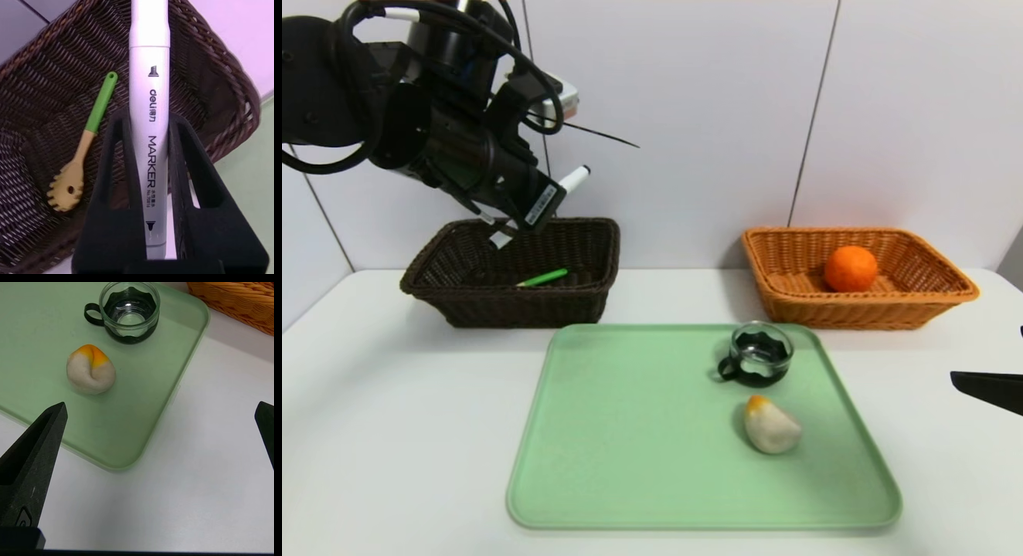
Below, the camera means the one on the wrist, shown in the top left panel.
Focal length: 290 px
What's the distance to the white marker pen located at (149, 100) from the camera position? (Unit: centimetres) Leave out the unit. 12.4
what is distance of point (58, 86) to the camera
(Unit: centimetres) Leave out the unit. 34.8
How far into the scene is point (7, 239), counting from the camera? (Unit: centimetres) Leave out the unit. 30.7
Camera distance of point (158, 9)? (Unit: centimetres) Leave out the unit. 12.1
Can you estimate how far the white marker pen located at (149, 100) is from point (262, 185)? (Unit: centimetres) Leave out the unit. 22.8
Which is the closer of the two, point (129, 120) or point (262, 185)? point (129, 120)
